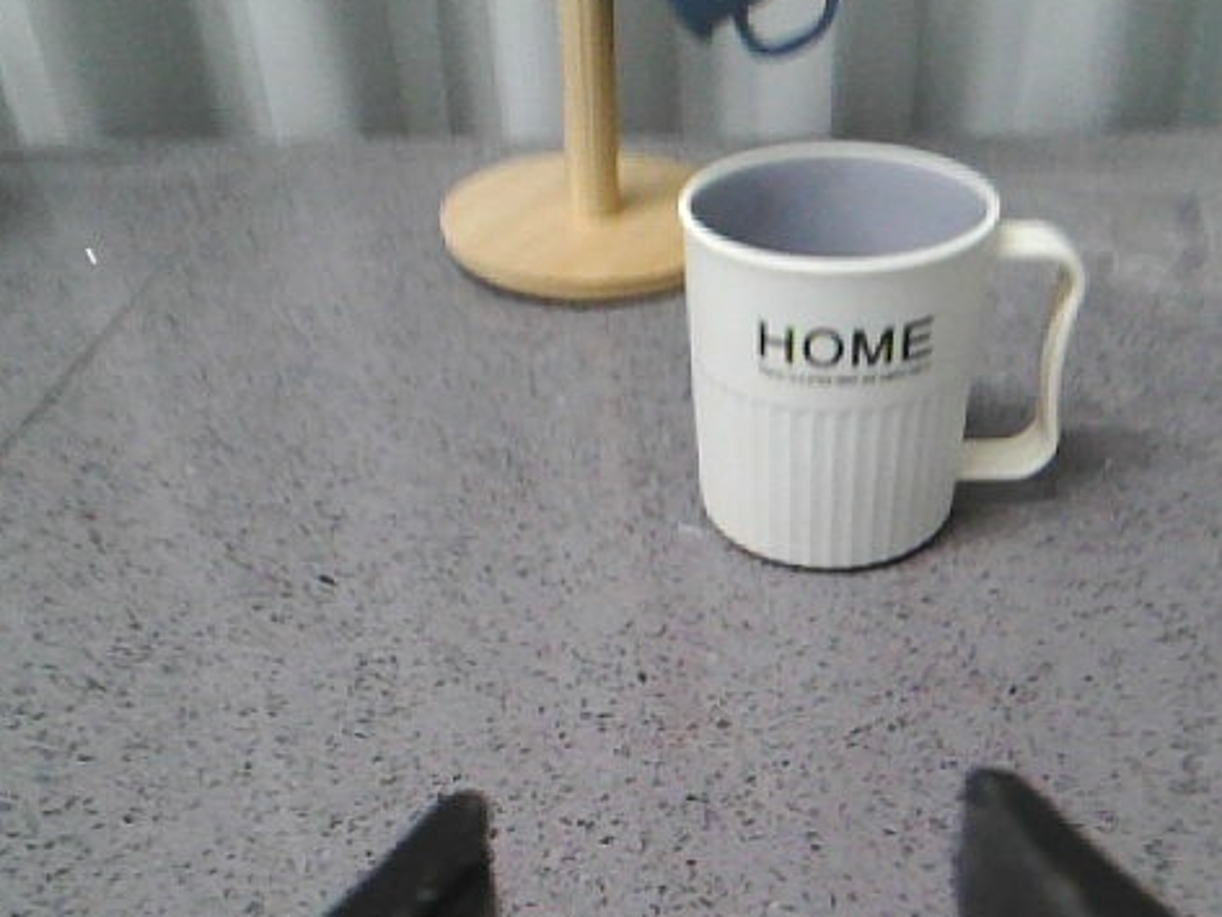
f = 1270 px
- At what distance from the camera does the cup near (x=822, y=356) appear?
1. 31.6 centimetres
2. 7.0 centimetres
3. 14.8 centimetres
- 1. 31.6 centimetres
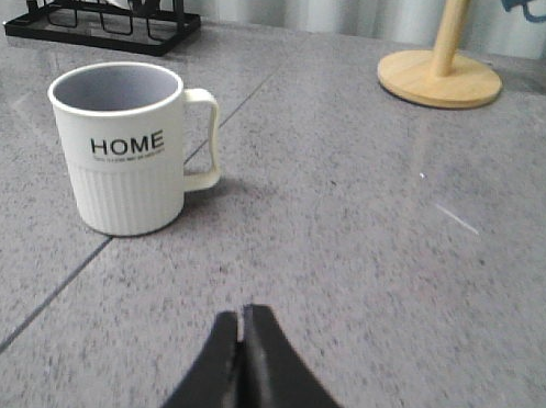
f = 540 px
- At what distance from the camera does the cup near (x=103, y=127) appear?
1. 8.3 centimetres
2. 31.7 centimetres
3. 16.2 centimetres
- 2. 31.7 centimetres
